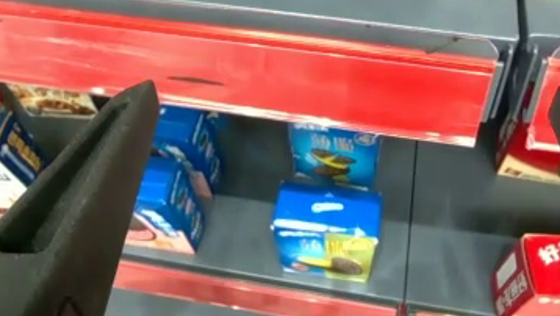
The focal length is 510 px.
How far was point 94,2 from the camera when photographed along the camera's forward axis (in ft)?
0.75

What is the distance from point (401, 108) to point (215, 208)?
439 mm

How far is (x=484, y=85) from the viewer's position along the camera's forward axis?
0.658 feet

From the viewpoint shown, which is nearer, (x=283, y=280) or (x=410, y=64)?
(x=410, y=64)

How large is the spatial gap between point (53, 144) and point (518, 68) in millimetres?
618

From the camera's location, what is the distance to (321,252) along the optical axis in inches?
20.28

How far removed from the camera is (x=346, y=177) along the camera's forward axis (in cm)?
59.2

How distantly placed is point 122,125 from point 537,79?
16.7 cm

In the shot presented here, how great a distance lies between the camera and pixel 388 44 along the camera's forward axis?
20.5cm

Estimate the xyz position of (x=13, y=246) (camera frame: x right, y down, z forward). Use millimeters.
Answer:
(-42, 14, 85)

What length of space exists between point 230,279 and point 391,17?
0.44 m

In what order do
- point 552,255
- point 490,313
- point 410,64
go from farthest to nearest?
point 490,313 → point 552,255 → point 410,64

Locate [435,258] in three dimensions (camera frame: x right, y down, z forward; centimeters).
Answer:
(17.5, 11.3, 57.1)

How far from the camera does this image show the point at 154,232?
1.851 ft

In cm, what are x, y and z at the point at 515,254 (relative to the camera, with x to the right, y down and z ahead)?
(22.4, 9.1, 47.7)

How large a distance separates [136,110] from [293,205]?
0.38 metres

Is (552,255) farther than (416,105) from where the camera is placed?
Yes

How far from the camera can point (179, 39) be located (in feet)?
0.72

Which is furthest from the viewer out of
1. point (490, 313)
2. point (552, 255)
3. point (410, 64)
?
point (490, 313)

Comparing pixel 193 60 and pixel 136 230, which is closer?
pixel 193 60

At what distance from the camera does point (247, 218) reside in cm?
61.9

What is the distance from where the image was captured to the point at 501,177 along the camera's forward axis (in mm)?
605
